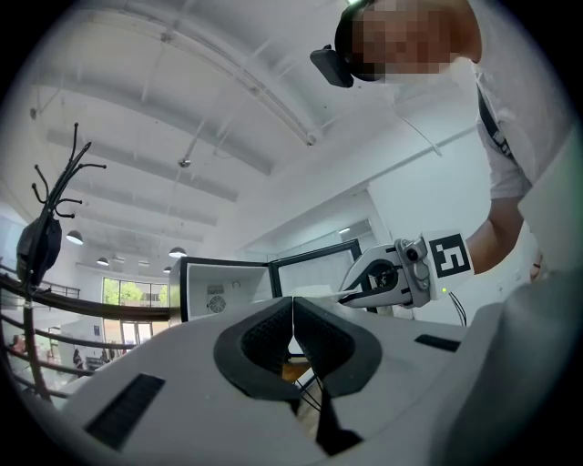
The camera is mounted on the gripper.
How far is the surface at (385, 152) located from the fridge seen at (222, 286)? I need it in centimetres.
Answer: Straight line: 258.0 cm.
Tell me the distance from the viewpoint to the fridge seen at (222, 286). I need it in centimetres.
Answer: Close to 68.8 cm.
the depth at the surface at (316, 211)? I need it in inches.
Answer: That's 105.2 in.
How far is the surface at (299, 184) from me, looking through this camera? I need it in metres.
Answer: Maybe 2.719 m.
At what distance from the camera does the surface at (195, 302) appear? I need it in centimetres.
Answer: The depth is 54.1 cm.
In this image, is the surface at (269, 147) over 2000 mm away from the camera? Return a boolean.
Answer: True
